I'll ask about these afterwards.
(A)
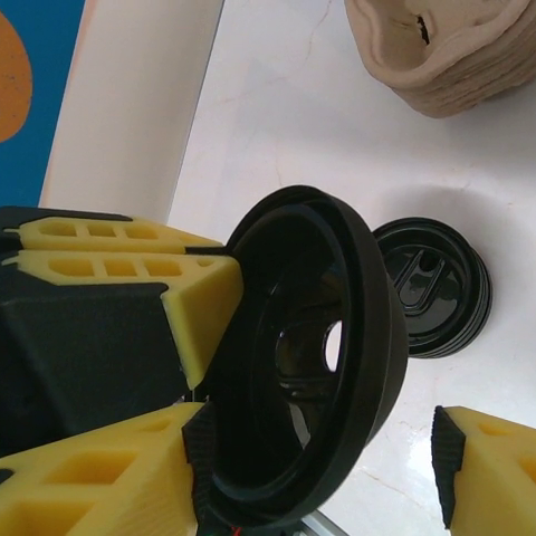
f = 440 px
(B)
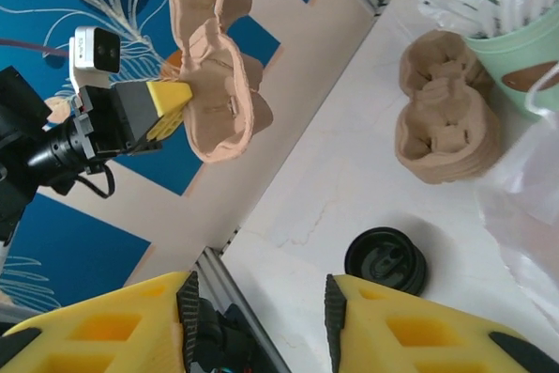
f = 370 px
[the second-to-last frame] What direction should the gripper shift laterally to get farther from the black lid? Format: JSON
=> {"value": "left"}
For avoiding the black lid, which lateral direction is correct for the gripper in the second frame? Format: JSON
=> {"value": "left"}
